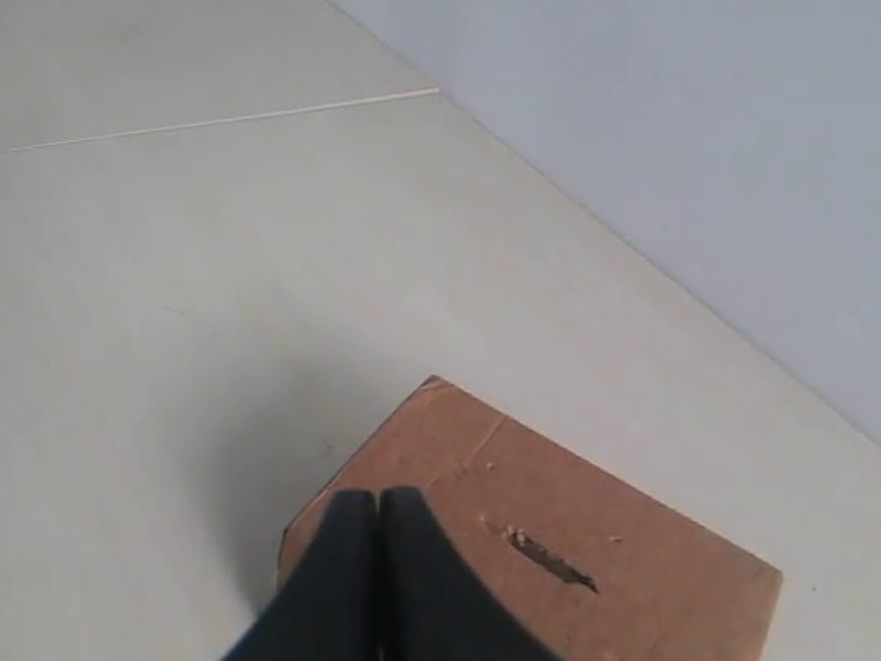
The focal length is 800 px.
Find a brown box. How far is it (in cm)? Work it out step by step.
Pixel: (661, 616)
Opposite edges: (339, 471), (764, 638)
Span in the image = √((764 − 339)² + (638 − 471)²) = 457 px
Real span ≈ 19.7 cm
Depth = focal length × real span / span in the image = 800 × 19.7 / 457 = 34.5 cm
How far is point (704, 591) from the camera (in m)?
0.359
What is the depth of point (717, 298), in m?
0.690
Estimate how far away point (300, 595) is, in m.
0.087
